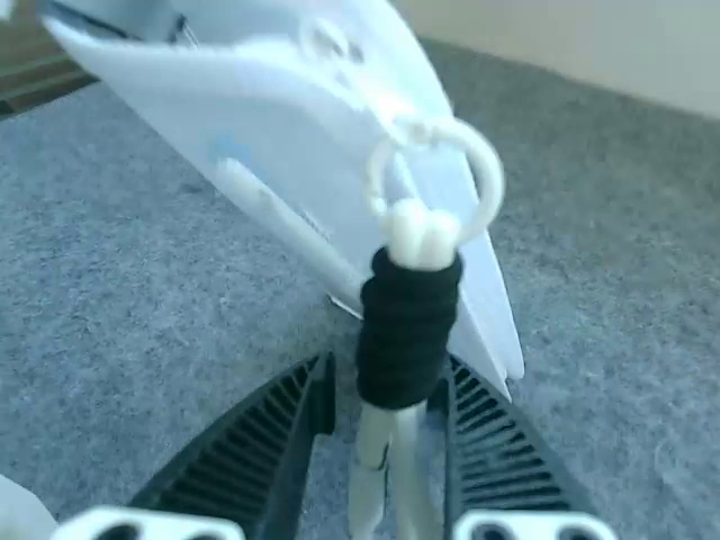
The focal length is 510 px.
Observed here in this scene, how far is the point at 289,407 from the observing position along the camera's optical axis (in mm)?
107

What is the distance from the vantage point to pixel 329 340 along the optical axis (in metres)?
0.282

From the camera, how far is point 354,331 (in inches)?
11.24

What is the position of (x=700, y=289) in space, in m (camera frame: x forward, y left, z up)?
(0.287, -0.185, -0.011)

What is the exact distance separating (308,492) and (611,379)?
155 millimetres

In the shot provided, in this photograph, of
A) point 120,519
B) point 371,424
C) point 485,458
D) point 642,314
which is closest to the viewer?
point 120,519

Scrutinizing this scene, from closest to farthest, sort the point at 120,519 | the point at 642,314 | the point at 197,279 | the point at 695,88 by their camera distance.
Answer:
the point at 120,519 → the point at 642,314 → the point at 197,279 → the point at 695,88

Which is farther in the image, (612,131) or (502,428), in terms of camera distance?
(612,131)

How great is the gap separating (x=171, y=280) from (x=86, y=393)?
0.081 metres

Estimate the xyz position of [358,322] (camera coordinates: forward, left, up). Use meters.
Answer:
(0.290, 0.008, -0.030)

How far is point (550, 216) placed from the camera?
1.121ft

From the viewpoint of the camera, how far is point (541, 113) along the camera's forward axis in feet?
1.442

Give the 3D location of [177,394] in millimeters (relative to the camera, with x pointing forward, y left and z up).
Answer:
(266, 102, -65)

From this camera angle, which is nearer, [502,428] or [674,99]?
[502,428]

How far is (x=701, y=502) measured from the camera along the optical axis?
0.680 feet

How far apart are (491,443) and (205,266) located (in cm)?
26.8

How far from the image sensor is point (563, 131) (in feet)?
1.365

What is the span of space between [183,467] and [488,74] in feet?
1.612

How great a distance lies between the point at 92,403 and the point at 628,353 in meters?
0.278

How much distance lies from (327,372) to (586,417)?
0.168m

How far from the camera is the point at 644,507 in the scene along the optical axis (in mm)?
208

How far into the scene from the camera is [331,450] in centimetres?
23.8

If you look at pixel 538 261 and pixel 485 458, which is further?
pixel 538 261
